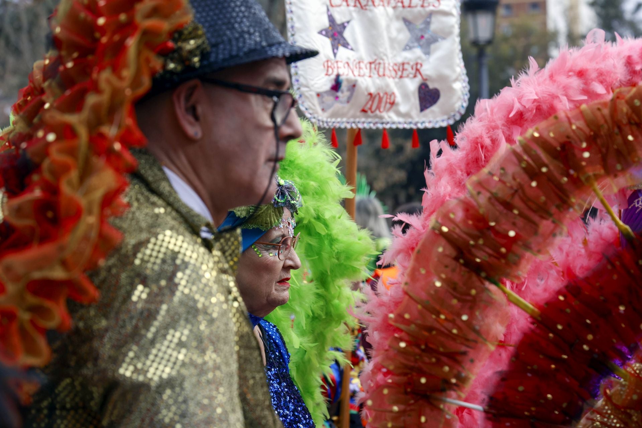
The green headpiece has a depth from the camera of 1.90 m.
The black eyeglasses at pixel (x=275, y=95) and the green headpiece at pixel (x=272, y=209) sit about 0.53 m from each other.
